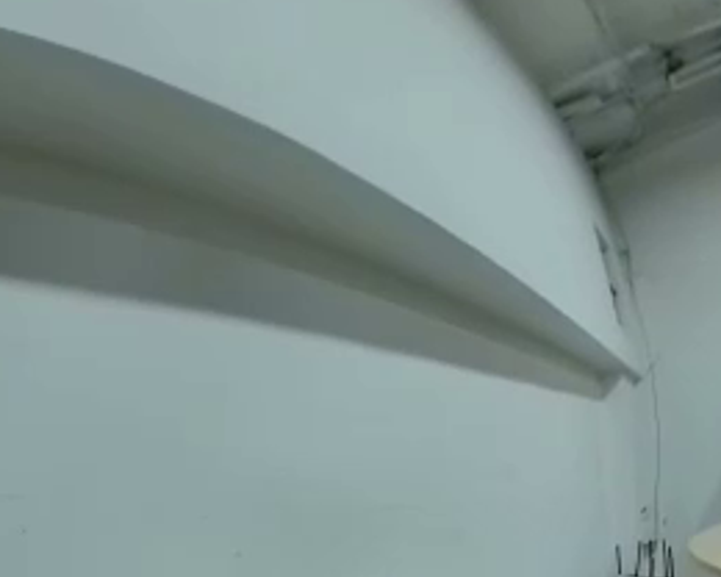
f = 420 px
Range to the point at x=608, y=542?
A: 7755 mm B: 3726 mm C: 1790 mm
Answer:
C
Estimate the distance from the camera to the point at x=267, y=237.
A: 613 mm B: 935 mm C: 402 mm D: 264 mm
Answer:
A
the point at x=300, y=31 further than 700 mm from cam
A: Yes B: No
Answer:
B
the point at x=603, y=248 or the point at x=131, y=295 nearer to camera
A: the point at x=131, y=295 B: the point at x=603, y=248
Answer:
A
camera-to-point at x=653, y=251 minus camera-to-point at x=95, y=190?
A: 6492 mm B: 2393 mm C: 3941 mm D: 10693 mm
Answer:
B
